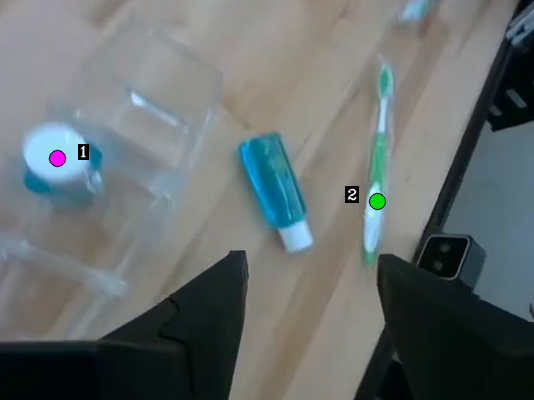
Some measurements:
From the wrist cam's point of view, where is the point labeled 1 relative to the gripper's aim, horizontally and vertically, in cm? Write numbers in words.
left: ten centimetres; up: two centimetres
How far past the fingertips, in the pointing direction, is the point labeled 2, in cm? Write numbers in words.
twenty centimetres
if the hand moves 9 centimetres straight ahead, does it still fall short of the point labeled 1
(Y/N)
N
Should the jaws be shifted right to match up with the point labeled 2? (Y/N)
Y
